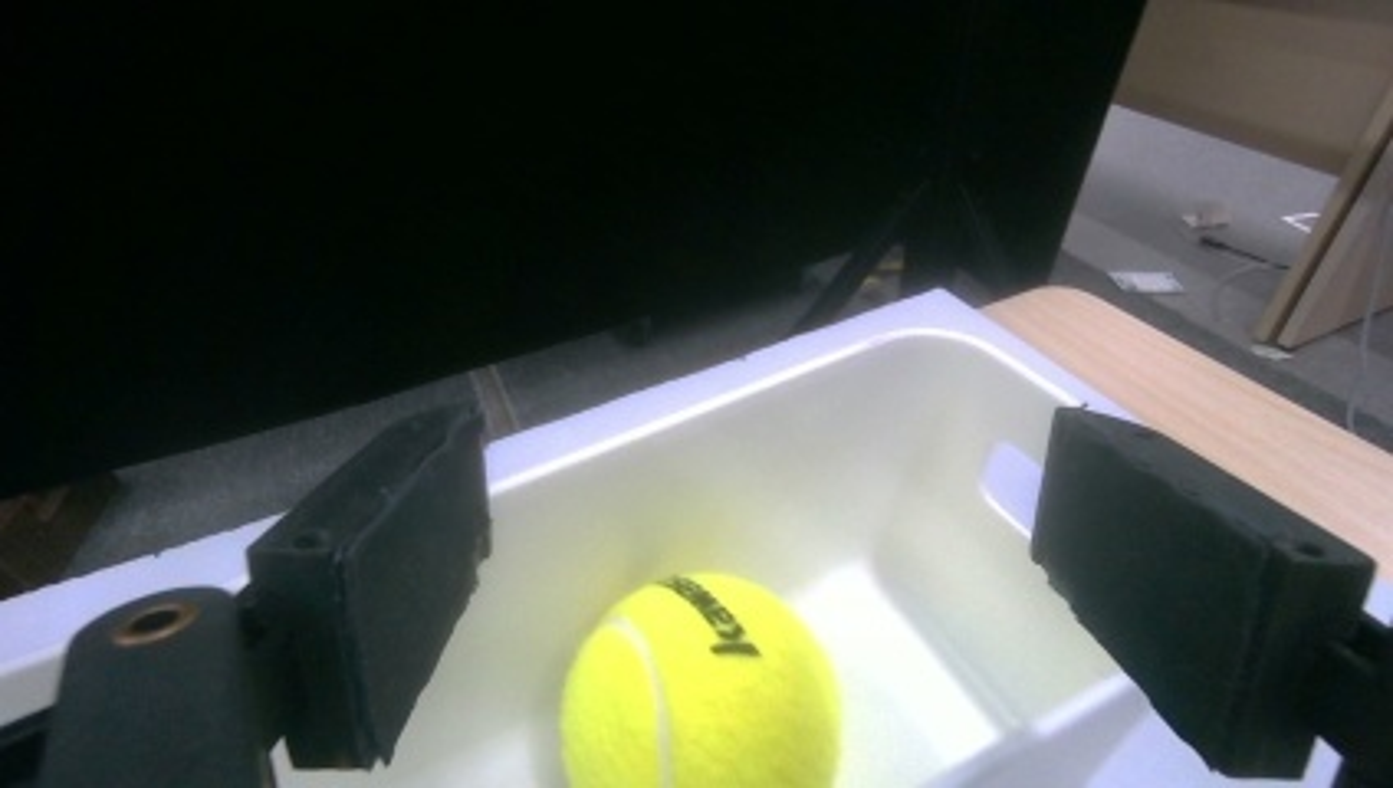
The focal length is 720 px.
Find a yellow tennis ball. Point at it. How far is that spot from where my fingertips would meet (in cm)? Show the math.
Where the fingertips would meet: pixel (751, 448), depth ≈ 11.2 cm
Yellow tennis ball: pixel (698, 704), depth ≈ 14.9 cm
Forward = object depth - fingertip depth = 14.9 - 11.2 = 3.7 cm
Right of the fingertips ≈ -0.8 cm
Down from the fingertips ≈ 5.6 cm
Total distance = √(forward² + right² + down²) = √(3.7² + (-0.8)² + 5.6²) = 6.8 cm
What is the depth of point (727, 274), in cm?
129.8
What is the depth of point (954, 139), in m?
1.248
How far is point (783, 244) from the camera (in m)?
1.301
